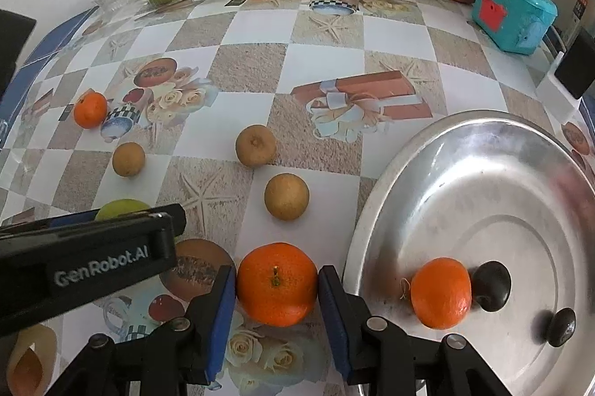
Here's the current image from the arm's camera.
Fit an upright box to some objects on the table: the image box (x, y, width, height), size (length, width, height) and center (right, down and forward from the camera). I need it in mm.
1. brown longan fruit: [235, 124, 41, 44], [23, 22, 20], [-25, -30, 168] mm

